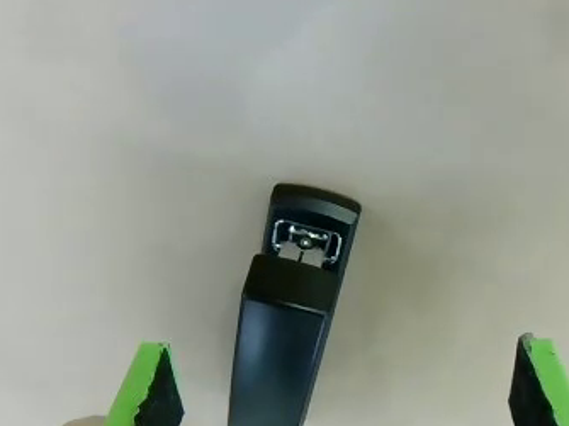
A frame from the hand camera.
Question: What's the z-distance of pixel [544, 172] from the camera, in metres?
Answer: Around 0.204 m.

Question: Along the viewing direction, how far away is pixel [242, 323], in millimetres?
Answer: Around 189 mm.

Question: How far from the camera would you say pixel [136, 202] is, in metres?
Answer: Around 0.243 m.

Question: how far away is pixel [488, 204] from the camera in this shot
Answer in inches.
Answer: Around 8.4 in.

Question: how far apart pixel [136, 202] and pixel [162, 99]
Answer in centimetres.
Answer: Around 4.6 cm.

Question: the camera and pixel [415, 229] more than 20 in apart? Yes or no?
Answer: No.

